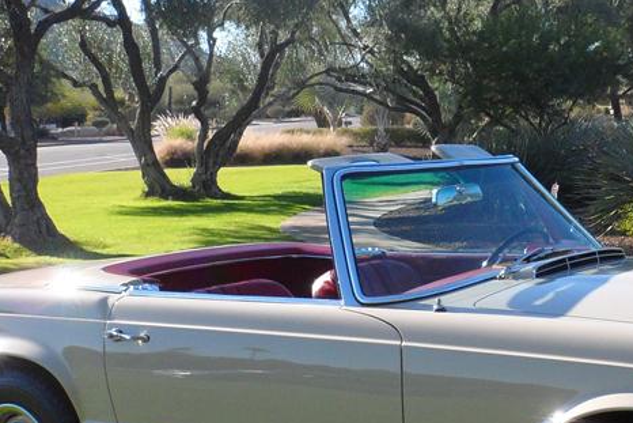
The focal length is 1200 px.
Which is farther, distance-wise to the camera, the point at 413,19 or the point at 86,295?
the point at 413,19

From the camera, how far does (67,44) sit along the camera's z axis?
28683 millimetres

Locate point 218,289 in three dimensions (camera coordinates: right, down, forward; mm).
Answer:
(-413, 329, 5146)

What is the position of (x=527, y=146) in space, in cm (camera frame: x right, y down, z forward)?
(297, -92, 1677)

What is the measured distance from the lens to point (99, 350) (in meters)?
4.78

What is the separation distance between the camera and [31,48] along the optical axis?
17138mm

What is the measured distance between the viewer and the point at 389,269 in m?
4.43

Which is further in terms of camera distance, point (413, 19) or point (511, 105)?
point (413, 19)

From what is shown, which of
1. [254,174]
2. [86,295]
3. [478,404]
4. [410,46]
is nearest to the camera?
[478,404]

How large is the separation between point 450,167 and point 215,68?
122 ft

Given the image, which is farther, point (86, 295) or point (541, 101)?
point (541, 101)

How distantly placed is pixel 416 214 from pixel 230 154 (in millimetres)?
25722

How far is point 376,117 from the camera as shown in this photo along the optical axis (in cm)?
4870

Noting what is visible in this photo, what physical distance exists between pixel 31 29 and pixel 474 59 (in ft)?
24.7

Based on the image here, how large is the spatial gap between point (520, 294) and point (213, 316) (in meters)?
1.16

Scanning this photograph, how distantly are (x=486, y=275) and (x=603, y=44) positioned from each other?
56.3ft

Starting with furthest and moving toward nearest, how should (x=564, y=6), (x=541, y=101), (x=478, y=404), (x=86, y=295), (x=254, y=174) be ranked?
(x=254, y=174) > (x=564, y=6) > (x=541, y=101) > (x=86, y=295) > (x=478, y=404)

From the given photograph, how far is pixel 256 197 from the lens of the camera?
90.1 feet

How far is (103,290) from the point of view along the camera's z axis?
4.93 metres

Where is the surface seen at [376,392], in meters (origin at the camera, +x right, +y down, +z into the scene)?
(0.20, 0.61, 4.02)

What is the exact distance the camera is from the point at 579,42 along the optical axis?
2058 centimetres

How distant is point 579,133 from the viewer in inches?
669

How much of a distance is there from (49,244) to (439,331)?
13.8 metres
